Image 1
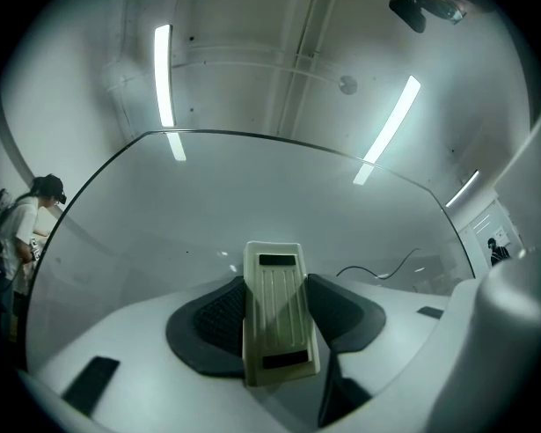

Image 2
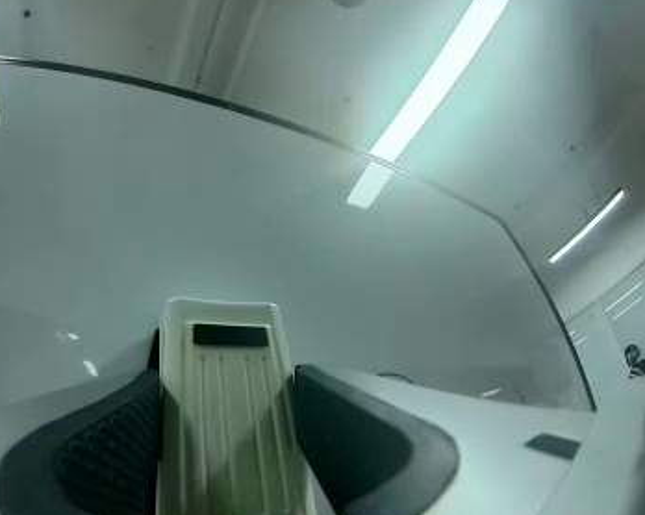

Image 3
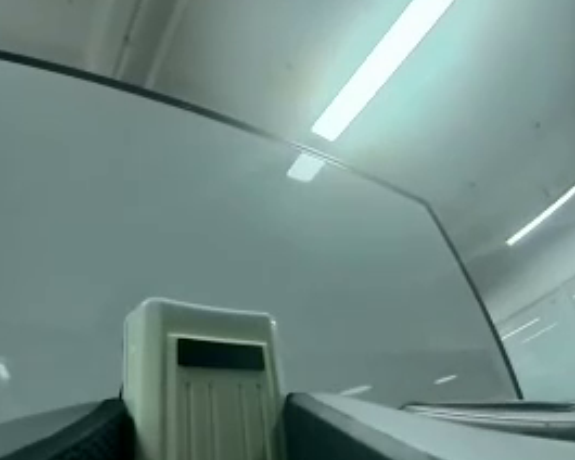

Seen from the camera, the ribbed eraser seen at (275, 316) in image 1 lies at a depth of 3.3 inches.
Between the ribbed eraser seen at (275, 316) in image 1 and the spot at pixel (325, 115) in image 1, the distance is 96.4 inches.
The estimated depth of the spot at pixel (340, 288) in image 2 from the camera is 7.9 inches.
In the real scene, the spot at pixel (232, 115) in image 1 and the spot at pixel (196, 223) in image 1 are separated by 90.0 inches, point to point.
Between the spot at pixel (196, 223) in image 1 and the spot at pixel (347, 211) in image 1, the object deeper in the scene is the spot at pixel (347, 211) in image 1.
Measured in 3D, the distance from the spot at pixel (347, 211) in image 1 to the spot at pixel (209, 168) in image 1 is 10.5 inches.
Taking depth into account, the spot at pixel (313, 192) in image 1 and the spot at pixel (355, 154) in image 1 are 109.2 inches apart.
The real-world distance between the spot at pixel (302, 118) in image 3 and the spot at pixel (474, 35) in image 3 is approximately 62.0 inches.
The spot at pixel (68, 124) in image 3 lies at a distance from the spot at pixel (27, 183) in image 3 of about 4.3 inches.
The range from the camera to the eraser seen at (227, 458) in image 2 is 3.2 inches.
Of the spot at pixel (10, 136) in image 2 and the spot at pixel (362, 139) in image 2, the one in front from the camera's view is the spot at pixel (10, 136) in image 2.
